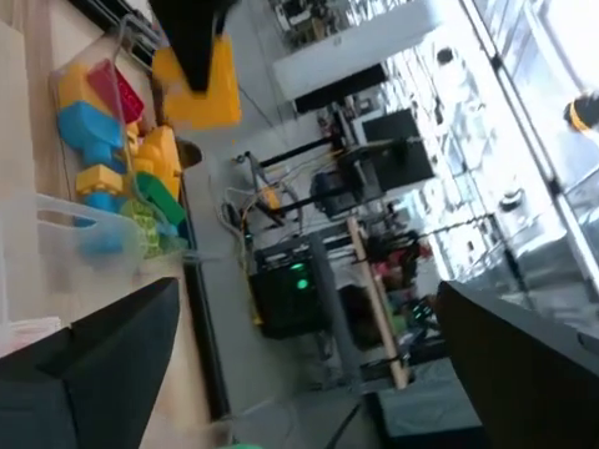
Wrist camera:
Along the gripper's pointing direction, how far is the fingertip plane from the yellow brick at column 99, row 178?
Answer: Approximately 0.298 m.
If the gripper were to line up with the yellow brick at column 99, row 178, would it shift left or right?
Answer: Left.
